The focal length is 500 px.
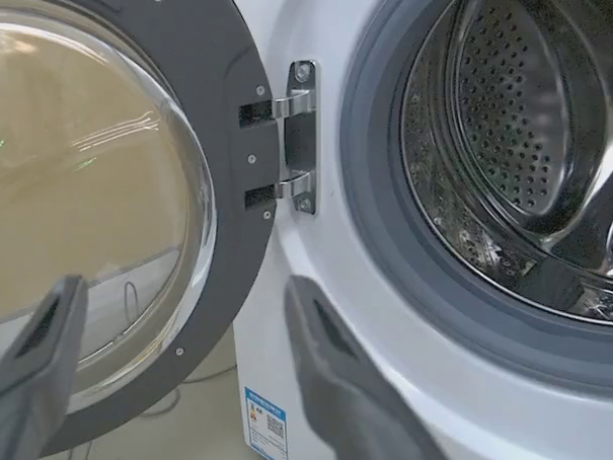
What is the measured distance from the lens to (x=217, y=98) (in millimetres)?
396

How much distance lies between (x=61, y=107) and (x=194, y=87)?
0.106m

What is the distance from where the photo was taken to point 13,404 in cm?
6.7

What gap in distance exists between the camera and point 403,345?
49.1 centimetres

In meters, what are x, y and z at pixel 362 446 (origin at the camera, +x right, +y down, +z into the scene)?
(0.008, 0.032, 0.075)

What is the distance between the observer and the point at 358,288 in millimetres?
502

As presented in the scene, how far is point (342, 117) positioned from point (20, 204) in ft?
0.894

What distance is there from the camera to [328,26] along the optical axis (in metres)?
0.431

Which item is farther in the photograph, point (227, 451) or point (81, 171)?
point (227, 451)

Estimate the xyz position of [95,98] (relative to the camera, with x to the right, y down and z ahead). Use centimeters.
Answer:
(-14.3, -9.2, 32.6)

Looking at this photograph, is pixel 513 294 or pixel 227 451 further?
pixel 227 451

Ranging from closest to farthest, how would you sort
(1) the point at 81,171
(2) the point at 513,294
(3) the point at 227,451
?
(1) the point at 81,171 < (2) the point at 513,294 < (3) the point at 227,451

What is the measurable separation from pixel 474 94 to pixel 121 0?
575mm

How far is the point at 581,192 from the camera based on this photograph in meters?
0.731

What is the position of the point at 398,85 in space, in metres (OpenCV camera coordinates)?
(0.071, -0.116, 0.442)

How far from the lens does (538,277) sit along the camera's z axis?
0.720 metres

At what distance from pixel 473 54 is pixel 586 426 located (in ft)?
1.718

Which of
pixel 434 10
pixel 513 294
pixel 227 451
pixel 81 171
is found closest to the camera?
pixel 81 171

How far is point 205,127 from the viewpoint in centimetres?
39.7

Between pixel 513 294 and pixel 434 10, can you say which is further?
pixel 513 294

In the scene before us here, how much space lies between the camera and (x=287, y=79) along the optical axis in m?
0.470

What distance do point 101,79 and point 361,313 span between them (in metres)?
0.322

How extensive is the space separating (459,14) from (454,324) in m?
0.479
